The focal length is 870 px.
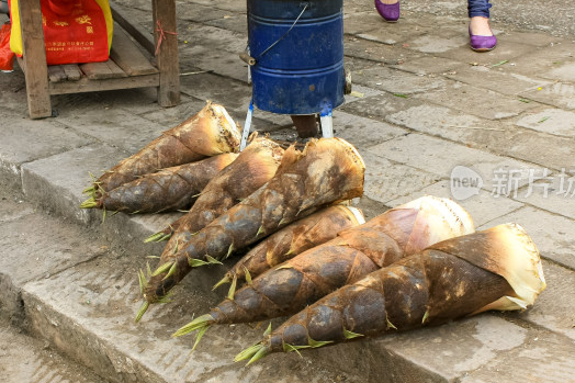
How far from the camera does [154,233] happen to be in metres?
3.23

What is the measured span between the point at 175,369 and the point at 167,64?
2.10m

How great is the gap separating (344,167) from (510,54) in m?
2.54

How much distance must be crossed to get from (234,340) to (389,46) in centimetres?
289

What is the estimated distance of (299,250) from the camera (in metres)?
2.77

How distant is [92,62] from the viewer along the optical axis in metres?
4.51

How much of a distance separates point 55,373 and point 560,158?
2.19 meters

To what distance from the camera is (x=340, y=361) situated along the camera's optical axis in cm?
266

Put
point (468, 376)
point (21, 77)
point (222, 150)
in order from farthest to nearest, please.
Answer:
1. point (21, 77)
2. point (222, 150)
3. point (468, 376)

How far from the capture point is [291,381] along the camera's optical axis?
8.64 ft

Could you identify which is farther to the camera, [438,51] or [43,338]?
[438,51]

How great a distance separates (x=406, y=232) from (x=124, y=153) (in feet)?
5.42

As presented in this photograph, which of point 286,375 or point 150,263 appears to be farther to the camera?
point 150,263

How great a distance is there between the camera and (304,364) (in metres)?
2.70

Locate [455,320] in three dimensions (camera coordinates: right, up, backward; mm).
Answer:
(495, -381, -2587)

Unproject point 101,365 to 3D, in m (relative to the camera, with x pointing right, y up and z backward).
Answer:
(-0.63, -0.59, -2.93)

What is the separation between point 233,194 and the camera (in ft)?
10.1

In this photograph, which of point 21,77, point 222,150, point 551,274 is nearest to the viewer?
point 551,274

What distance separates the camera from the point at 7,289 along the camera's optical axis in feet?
10.8

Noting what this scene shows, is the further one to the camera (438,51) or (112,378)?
(438,51)

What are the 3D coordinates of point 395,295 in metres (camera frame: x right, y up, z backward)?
(0.30, -0.29, -2.46)

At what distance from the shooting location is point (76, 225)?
3604 millimetres

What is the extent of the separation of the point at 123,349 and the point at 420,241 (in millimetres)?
1018
